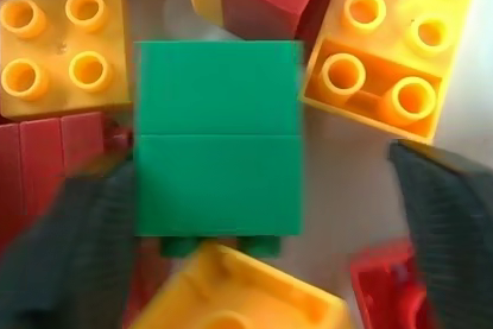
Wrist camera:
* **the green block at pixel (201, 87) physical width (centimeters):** 2
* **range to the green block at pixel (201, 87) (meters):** 0.10
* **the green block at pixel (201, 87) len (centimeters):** 3
